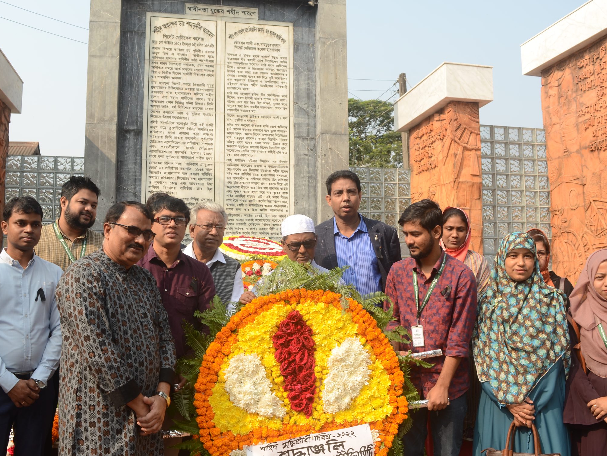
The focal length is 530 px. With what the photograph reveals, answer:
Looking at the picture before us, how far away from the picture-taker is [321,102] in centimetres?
666

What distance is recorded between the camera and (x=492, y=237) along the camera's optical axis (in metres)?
9.36

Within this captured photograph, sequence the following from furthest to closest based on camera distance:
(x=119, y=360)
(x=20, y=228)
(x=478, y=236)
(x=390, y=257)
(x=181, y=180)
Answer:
(x=478, y=236)
(x=181, y=180)
(x=390, y=257)
(x=20, y=228)
(x=119, y=360)

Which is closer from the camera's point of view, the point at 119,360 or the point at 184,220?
the point at 119,360

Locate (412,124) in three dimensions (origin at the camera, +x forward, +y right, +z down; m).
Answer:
(9.55, 1.91, -1.83)

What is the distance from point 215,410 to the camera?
2.83 metres

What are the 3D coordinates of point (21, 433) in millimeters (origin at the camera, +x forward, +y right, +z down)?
(2726, -1485, 1083)

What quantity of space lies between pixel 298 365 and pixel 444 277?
1.01m

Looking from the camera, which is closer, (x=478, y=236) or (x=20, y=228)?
(x=20, y=228)

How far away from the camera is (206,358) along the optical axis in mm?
2878

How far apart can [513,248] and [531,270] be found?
0.16m

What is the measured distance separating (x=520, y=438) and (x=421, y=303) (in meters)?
0.94

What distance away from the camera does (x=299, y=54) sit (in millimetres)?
6788

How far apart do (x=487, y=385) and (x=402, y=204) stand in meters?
6.28

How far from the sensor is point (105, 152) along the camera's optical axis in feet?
19.9

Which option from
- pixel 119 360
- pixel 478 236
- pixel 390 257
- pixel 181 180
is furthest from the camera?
pixel 478 236

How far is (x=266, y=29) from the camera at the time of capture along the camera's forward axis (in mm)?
6706

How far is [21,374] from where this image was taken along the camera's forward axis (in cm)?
273

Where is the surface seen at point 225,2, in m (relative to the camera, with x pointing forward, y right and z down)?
(6.65, -0.98, -2.80)

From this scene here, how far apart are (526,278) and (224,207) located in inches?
154

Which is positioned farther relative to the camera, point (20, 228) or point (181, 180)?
point (181, 180)

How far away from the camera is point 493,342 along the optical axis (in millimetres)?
3222

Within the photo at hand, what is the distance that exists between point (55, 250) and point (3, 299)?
89 cm
